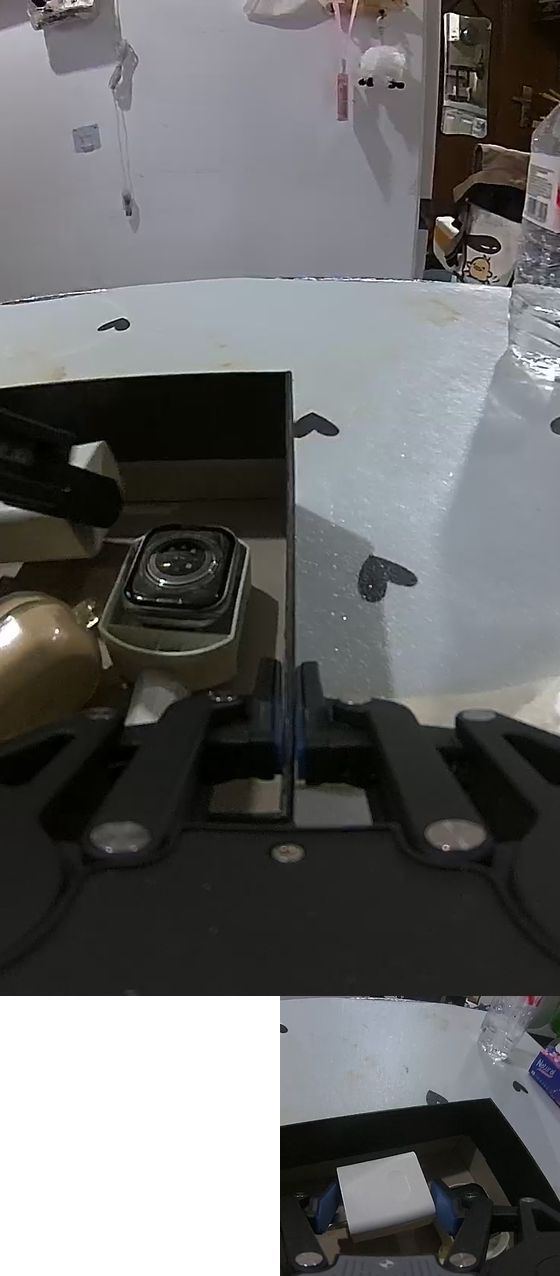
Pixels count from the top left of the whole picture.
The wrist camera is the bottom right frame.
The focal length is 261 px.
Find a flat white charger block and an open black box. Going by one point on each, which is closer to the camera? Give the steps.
Flat white charger block: pixel (387, 1191), depth ≈ 12.5 cm
Open black box: pixel (331, 1144), depth ≈ 16.3 cm
Compare the depths: 12.5 < 16.3
Closer to the camera: flat white charger block
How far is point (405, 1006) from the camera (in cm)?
43.9
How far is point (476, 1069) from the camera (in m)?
0.349
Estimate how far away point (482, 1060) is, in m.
0.370
